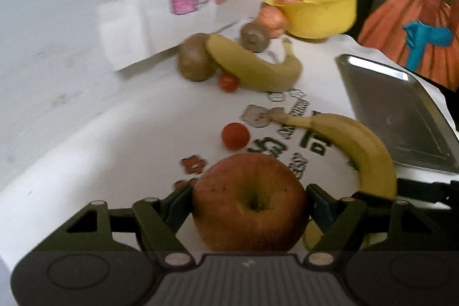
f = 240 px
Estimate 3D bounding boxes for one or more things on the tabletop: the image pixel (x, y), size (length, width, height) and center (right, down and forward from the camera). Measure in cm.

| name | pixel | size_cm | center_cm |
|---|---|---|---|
| red cherry tomato | [235, 136] | [2.5, 1.9, 1.8] | [0.5, -1.4, 22.7] |

